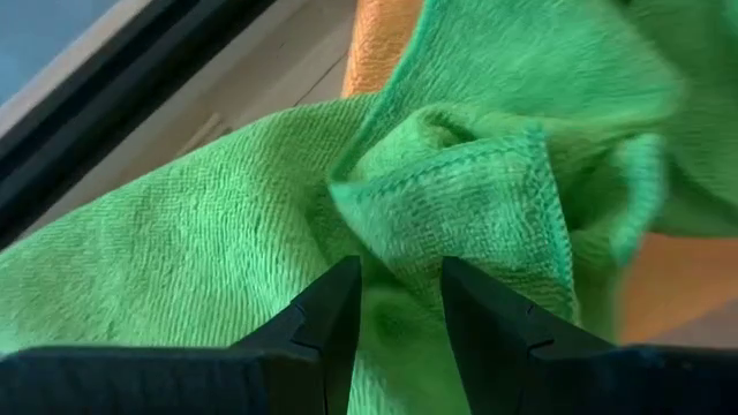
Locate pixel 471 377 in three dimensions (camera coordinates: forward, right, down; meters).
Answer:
(0.083, 0.022, 0.037)

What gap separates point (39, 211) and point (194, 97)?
76mm

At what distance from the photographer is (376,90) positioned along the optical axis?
13.3 centimetres

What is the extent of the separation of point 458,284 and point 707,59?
0.130m

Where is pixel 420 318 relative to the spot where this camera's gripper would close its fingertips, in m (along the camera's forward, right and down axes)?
(0.001, 0.004, 0.013)

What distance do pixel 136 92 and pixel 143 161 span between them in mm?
27

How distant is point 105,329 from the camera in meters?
0.119

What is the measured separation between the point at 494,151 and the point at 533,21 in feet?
0.206

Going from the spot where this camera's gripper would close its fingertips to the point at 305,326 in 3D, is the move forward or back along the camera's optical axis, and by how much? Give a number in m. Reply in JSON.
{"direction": "back", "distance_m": 0.045}

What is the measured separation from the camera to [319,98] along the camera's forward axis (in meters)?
0.145

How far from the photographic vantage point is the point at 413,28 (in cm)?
13.4

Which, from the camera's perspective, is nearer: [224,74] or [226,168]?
[226,168]

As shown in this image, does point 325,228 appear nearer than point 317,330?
No

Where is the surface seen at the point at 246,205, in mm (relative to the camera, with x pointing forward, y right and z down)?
(110, -37, -1)

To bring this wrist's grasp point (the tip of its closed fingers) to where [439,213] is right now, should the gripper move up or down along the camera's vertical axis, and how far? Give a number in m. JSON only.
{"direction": "up", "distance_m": 0.018}

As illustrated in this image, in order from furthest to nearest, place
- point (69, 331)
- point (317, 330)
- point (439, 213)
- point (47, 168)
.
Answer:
1. point (47, 168)
2. point (69, 331)
3. point (439, 213)
4. point (317, 330)

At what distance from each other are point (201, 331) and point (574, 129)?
0.408 feet

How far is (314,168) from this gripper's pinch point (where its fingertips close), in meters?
0.044

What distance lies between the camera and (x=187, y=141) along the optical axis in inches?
5.77

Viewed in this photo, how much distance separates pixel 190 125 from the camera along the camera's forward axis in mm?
146

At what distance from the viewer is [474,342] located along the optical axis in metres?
0.080

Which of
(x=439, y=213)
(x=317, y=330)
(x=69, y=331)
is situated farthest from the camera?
(x=69, y=331)

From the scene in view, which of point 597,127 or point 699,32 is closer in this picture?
point 597,127

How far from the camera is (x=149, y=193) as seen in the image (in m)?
0.123

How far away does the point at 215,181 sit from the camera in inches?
4.57

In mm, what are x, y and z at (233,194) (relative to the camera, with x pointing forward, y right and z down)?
(112, -42, -5)

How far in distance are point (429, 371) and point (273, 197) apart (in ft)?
0.224
